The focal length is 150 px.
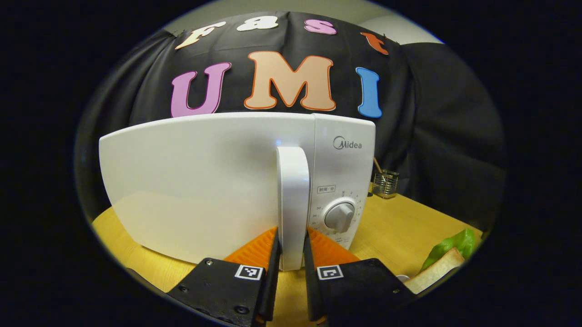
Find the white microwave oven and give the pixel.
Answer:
(204, 181)

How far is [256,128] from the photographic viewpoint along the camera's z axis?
107 mm

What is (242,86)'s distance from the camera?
1.444ft

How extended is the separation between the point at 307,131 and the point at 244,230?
12.1 cm

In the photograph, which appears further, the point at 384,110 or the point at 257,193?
the point at 384,110

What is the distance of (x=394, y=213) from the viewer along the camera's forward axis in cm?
33.3

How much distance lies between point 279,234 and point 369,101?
68.3cm

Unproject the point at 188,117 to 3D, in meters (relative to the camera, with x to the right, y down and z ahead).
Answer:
(-0.087, -0.047, 0.096)

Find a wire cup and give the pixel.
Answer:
[385, 180]

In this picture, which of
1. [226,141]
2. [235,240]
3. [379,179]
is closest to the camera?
[226,141]

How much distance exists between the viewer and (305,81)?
459 millimetres

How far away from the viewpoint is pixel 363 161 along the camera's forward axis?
132mm

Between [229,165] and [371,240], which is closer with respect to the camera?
[229,165]

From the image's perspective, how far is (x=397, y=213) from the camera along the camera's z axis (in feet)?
1.074

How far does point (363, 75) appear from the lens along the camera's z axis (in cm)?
48.6

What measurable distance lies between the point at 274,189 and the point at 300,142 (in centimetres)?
5.0

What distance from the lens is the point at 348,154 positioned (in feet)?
0.416

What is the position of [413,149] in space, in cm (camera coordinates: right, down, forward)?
(73.2, -11.3, 63.0)

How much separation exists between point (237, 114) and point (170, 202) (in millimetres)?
123
